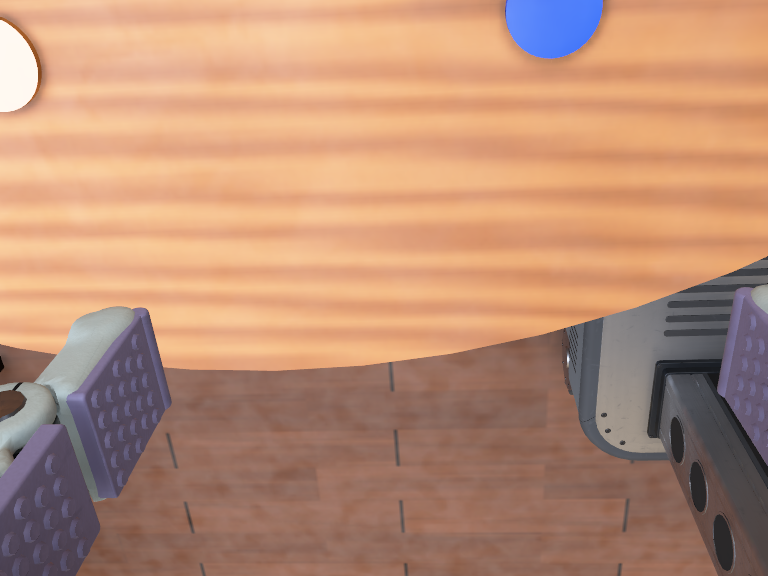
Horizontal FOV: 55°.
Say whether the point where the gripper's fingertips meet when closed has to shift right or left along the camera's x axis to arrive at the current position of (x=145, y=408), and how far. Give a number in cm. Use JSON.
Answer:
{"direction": "left", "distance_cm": 5.4}

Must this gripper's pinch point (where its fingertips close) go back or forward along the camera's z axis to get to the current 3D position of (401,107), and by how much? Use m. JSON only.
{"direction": "forward", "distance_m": 0.229}

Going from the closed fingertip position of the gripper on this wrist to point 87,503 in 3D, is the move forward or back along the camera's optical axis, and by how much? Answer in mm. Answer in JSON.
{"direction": "back", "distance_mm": 26}

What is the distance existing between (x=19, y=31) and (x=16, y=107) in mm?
39

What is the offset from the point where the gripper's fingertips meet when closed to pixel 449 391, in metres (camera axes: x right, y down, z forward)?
(0.111, 0.180, 1.209)

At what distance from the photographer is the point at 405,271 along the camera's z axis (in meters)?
0.412

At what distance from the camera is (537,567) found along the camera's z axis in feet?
5.073

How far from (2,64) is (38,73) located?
0.018m

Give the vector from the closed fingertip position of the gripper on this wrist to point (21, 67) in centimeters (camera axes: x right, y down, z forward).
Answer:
(-19.2, -12.2, 22.8)

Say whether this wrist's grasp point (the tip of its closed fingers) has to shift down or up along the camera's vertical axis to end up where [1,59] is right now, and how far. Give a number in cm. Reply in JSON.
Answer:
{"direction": "up", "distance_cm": 12.5}

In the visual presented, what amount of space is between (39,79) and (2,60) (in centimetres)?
1.9

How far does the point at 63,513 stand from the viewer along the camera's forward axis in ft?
0.350

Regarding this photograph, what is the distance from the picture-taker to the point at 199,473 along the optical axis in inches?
58.28

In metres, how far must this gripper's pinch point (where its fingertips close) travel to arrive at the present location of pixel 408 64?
0.250

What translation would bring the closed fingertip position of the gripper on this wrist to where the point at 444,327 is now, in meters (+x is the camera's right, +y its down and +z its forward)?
(0.026, 0.012, 0.288)

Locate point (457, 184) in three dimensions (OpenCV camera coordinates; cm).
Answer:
(3.9, -5.5, 38.6)

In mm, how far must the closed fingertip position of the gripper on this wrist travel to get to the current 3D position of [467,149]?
254

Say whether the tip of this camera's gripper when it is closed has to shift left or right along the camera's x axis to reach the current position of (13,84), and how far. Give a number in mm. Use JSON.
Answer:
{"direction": "left", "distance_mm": 198}

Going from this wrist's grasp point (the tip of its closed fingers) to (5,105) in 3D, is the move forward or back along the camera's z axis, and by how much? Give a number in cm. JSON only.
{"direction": "forward", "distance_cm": 23.7}

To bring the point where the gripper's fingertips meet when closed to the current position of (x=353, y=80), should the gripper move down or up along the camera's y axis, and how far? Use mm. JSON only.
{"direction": "up", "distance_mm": 114}
